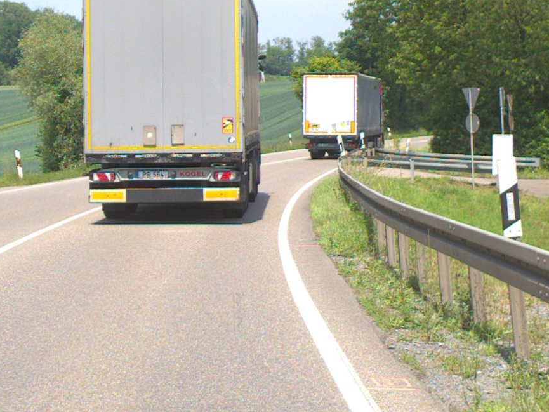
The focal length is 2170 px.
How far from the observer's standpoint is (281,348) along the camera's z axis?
600 inches

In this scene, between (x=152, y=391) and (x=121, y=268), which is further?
(x=121, y=268)

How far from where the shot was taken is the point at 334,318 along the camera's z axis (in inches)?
695

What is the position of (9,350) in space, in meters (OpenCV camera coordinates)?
(-1.85, 1.00, 15.18)

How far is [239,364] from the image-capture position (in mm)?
14246

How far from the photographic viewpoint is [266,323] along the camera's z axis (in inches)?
678

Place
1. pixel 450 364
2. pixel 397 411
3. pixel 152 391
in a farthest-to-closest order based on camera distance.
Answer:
1. pixel 450 364
2. pixel 152 391
3. pixel 397 411

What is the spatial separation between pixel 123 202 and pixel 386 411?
21964 millimetres

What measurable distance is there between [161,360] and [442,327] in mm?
3098

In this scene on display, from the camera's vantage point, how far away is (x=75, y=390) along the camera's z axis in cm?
1277

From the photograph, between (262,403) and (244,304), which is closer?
(262,403)

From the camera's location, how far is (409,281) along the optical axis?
22133 millimetres

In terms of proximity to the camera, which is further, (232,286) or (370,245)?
(370,245)

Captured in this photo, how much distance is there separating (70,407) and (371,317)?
6.25m

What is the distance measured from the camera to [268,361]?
14.4 meters

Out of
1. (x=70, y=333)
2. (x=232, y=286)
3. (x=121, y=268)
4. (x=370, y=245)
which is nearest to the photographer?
(x=70, y=333)

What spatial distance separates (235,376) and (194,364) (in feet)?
2.29

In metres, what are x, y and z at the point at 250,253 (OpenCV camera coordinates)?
(-0.29, 0.58, 26.40)

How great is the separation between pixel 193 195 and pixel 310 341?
17858 millimetres

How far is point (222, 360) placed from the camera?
14.4 metres

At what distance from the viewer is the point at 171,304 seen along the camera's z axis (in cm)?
1907

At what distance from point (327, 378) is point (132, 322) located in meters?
4.00

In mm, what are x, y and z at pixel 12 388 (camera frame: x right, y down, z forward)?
(-1547, 1074, 12816)
